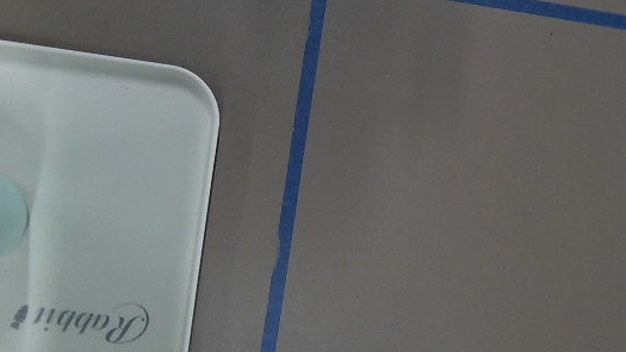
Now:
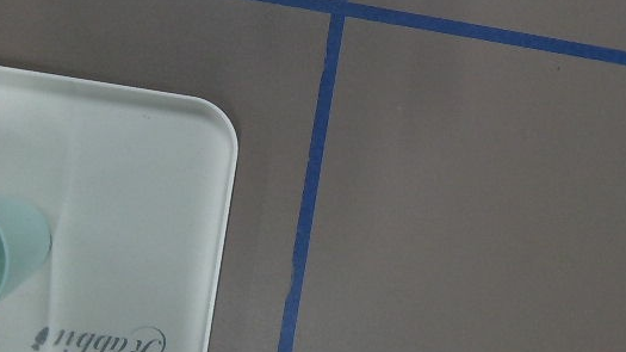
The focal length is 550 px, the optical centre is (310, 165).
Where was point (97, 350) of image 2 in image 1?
[78, 327]
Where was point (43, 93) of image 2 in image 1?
[18, 64]
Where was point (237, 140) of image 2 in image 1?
[219, 110]
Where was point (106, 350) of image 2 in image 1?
[88, 327]
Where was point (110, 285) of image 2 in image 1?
[90, 261]
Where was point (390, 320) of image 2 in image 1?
[379, 294]
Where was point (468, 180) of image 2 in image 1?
[458, 150]
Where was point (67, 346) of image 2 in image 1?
[47, 324]
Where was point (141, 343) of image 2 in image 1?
[123, 320]
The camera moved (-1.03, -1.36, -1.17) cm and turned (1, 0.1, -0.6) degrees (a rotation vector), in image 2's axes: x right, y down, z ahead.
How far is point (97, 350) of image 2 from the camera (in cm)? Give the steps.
Match in image 1: (78, 327)
Lens distortion: small
With the camera's turn undone = (78, 327) rotated by (-1, -0.1, 0.6) degrees = (74, 335)
Disparity in x = 74 - 97 = -23 px
Pixels from centre = 74 - 310 = -236 px
Depth = (focal length * move right - pixels from centre * move ahead) / disparity = (550 * (-1.03) - (-236) * (-1.17)) / (-23) = (-566.5 - 276.12) / (-23) = -842.62 / (-23) = 36.6 cm
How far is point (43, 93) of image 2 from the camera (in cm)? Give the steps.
Match in image 1: (18, 64)
Lens distortion: small
With the camera's turn undone = (18, 64) rotated by (-1, -0.1, 0.6) degrees = (19, 71)
Disparity in x = 19 - 43 = -24 px
Pixels from centre = 19 - 310 = -291 px
Depth = (focal length * move right - pixels from centre * move ahead) / disparity = (550 * (-1.03) - (-291) * (-1.17)) / (-24) = (-566.5 - 340.47) / (-24) = -906.97 / (-24) = 37.8 cm
